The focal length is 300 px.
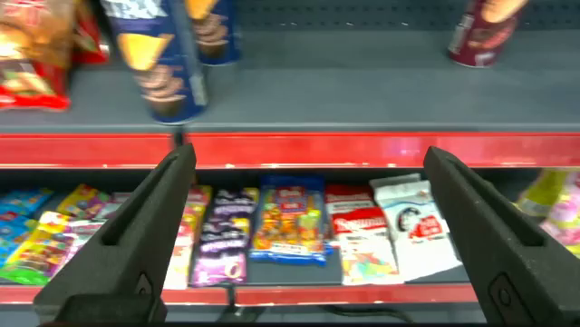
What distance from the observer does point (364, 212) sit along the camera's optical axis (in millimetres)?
711

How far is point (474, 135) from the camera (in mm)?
322

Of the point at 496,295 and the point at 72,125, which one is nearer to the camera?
the point at 496,295

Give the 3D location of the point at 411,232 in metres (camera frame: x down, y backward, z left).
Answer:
(0.148, -0.675, -0.278)

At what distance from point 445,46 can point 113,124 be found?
512mm

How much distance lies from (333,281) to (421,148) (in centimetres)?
41.2

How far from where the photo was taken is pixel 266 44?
0.500 metres

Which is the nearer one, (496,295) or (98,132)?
(496,295)

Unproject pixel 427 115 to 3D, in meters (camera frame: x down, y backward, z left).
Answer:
(-0.061, -0.342, -0.159)

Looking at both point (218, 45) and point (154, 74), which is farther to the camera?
point (218, 45)

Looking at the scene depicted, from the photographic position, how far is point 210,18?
40.6cm

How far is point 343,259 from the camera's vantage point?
2.149 feet

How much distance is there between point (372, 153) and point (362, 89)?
10.7 centimetres

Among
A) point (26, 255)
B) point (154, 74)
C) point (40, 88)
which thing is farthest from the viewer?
point (26, 255)

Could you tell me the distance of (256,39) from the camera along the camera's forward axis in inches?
20.49

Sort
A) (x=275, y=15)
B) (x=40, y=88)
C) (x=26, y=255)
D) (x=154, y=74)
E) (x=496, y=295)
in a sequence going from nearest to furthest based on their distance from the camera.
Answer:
(x=496, y=295), (x=154, y=74), (x=40, y=88), (x=275, y=15), (x=26, y=255)

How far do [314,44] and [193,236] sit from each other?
1.610 ft

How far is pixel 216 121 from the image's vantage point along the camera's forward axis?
33.3cm

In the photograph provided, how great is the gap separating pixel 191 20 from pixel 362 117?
0.274 metres

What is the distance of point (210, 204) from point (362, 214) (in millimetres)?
382

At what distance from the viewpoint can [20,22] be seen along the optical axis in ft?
1.128

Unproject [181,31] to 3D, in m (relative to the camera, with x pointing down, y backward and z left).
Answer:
(-0.132, -0.283, 0.105)

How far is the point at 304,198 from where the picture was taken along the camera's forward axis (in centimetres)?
74.7
